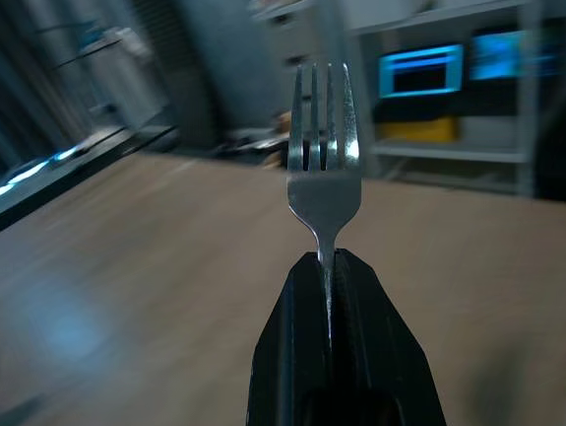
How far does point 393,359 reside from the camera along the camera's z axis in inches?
2.65

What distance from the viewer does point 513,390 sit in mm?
184

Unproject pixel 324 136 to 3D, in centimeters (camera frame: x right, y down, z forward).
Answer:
(1.3, -2.5, 13.4)

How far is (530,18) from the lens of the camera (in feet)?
2.946

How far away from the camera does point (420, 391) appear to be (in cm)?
6.1

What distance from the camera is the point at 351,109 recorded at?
14.1 centimetres

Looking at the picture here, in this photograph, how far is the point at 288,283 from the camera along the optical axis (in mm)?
91

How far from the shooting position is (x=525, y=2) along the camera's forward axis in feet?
2.918

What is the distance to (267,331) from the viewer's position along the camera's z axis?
0.081 m

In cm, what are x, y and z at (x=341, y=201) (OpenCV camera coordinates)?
(1.7, -0.3, 11.8)

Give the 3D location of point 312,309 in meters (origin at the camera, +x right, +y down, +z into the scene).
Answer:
(0.006, 0.018, 0.077)

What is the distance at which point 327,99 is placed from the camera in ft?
0.433
